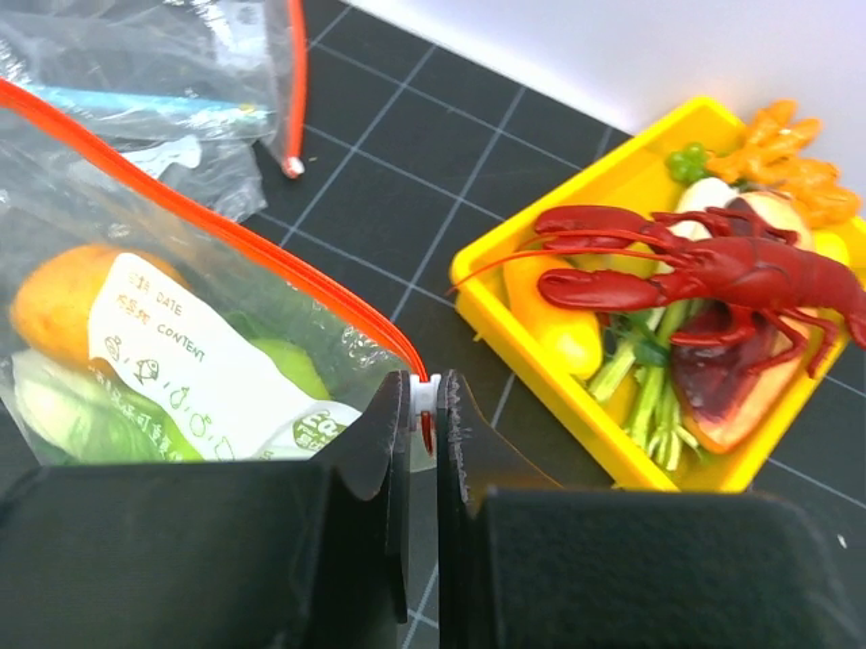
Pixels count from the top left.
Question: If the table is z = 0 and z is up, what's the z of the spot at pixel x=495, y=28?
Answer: about 29 millimetres

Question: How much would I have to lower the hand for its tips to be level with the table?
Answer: about 231 millimetres

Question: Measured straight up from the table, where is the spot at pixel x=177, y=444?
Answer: about 159 millimetres

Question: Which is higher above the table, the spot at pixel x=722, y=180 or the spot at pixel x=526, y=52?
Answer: the spot at pixel x=722, y=180

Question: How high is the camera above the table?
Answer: about 370 millimetres

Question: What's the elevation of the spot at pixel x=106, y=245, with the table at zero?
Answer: about 181 millimetres

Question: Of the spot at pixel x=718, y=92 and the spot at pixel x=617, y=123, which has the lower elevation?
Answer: the spot at pixel x=617, y=123

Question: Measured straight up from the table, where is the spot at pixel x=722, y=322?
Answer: about 73 millimetres

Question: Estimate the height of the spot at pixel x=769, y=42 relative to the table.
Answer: about 124 millimetres

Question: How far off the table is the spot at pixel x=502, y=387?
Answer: about 0 millimetres

